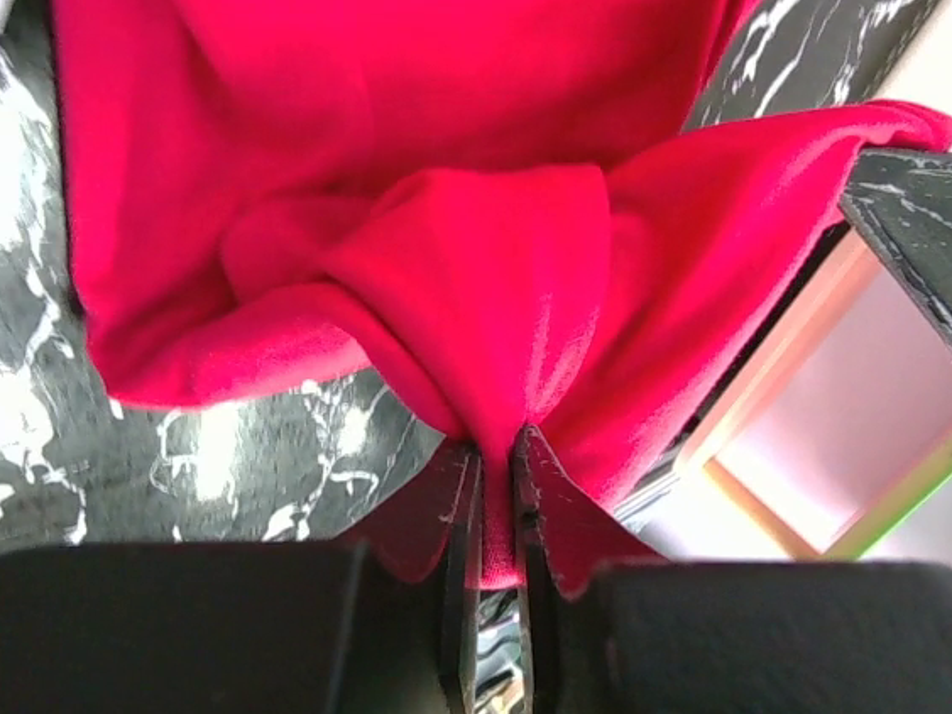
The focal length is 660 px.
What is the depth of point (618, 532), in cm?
8.2
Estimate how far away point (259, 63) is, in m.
0.138
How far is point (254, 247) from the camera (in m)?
0.161
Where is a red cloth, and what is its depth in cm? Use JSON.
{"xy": [391, 151], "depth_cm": 18.2}
